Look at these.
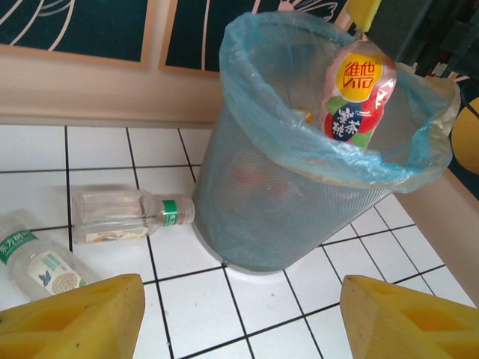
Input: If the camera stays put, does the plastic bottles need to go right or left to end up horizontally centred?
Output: right
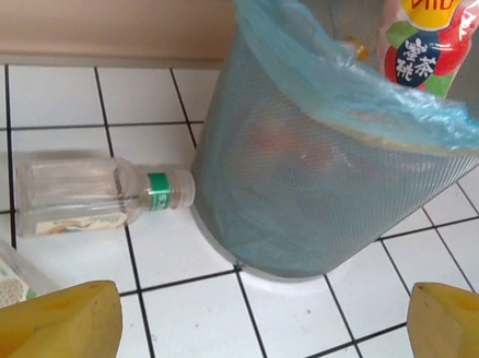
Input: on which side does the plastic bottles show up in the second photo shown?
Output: left
